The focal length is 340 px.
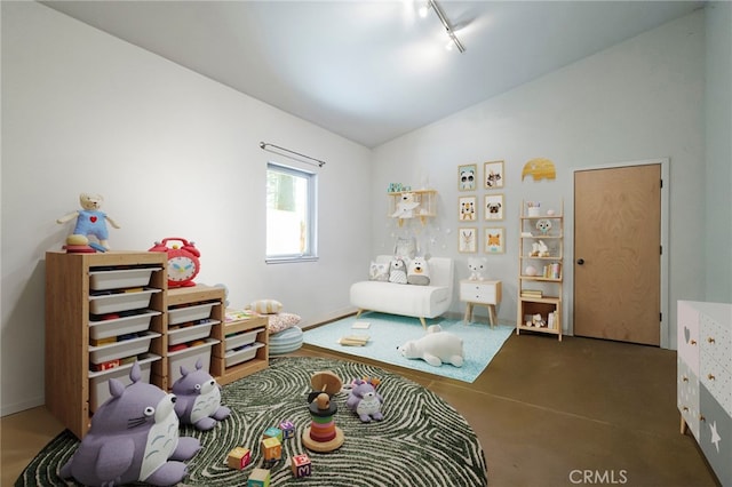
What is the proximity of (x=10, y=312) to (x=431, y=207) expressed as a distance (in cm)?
406

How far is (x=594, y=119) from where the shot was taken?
3.65 meters

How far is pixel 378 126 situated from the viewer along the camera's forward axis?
4.48 metres

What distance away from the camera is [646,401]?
214 centimetres

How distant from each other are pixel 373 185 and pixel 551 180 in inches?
94.3

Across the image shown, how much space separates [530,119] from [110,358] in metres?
4.46

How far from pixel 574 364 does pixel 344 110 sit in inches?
133

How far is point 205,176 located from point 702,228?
178 inches

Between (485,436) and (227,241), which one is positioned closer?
(485,436)

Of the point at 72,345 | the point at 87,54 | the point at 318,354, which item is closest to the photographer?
the point at 72,345

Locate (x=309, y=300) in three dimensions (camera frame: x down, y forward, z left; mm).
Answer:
(673, 4059, 673)

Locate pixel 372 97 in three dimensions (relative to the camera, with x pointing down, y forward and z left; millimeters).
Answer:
(-1587, 3715, -68)

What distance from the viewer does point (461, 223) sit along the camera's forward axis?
4.47 meters

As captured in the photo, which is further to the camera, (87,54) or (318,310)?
(318,310)

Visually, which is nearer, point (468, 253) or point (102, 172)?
point (102, 172)

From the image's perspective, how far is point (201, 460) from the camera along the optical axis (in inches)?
60.2

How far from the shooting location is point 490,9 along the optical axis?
2.67 m

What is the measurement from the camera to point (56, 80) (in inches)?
81.7

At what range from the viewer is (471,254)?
173 inches

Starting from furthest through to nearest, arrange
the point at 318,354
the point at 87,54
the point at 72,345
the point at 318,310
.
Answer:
the point at 318,310 → the point at 318,354 → the point at 87,54 → the point at 72,345

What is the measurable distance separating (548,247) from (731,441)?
282 cm

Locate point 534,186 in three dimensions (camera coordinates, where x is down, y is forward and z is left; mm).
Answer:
(-664, 4004, -1978)

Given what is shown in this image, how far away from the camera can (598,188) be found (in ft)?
11.9
